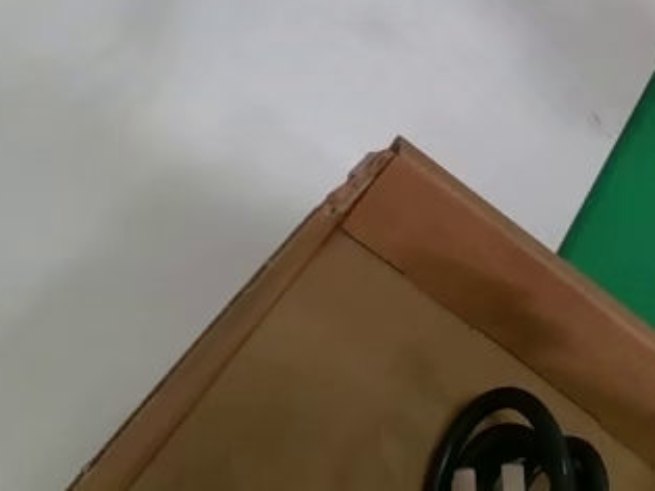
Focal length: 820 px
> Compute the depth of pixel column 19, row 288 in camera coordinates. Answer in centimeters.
Somewhere near 24.1 cm.
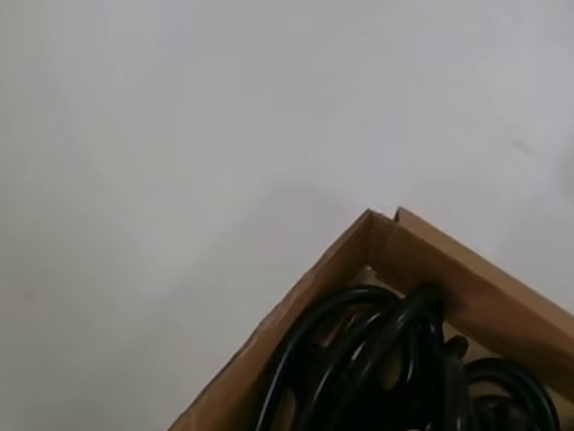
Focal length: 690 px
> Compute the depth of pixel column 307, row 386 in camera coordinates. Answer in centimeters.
Somewhere near 22.2 cm.
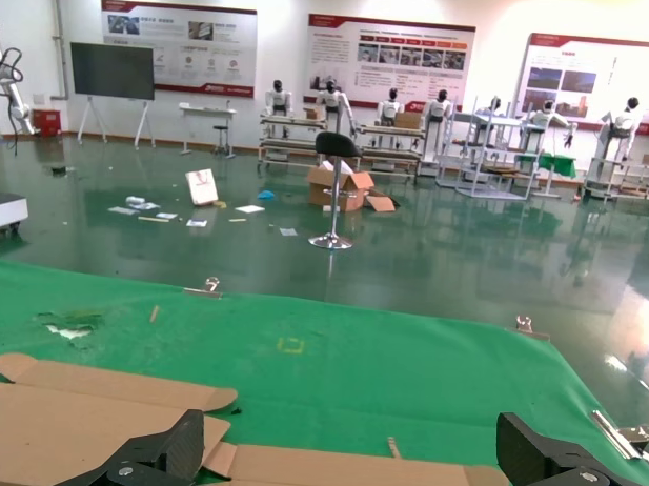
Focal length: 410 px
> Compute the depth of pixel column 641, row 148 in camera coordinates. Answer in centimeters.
Somewhere near 448.5 cm.
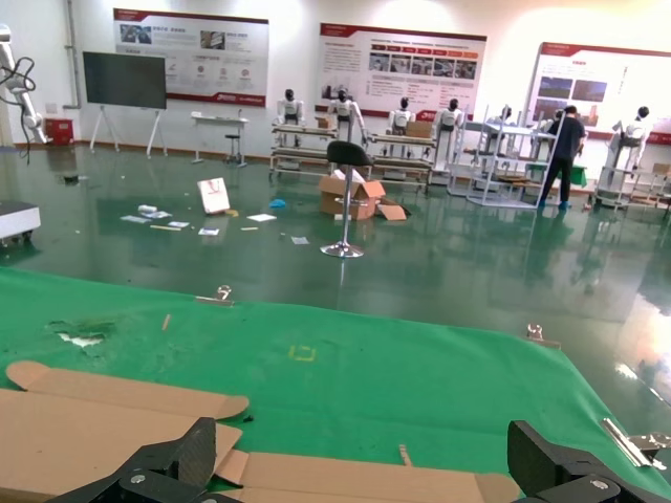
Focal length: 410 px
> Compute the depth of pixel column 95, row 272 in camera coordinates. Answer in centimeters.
Somewhere near 240.3 cm.
